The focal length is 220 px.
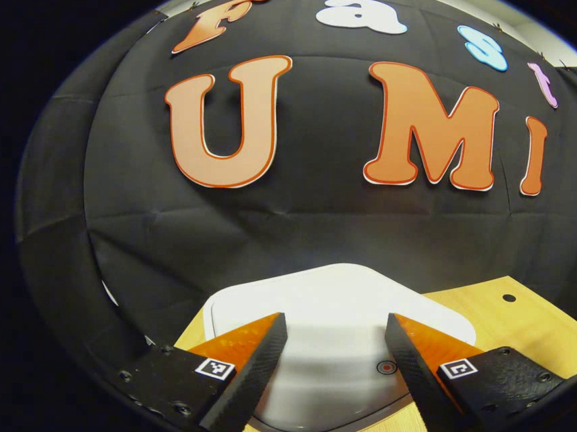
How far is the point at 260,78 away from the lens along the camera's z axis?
37.0 centimetres

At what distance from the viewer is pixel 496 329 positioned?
302 millimetres

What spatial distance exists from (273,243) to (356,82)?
1.542 ft

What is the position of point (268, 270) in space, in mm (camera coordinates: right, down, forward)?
(-60, 169, 584)

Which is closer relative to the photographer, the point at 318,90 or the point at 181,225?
the point at 318,90

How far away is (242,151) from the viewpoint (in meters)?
0.440

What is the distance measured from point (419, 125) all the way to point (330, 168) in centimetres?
22.8

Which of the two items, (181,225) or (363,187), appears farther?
(181,225)

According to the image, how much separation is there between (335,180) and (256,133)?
0.662 ft

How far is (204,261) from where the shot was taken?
23.49 inches

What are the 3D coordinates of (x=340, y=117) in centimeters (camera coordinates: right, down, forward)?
(9.6, -23.2, 39.1)

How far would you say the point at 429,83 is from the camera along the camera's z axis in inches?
12.73

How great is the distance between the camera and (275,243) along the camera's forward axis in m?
0.538

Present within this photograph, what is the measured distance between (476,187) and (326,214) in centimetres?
40.6

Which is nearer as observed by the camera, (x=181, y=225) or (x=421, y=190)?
(x=421, y=190)

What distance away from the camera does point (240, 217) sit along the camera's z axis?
20.55 inches

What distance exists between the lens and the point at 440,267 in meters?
0.520
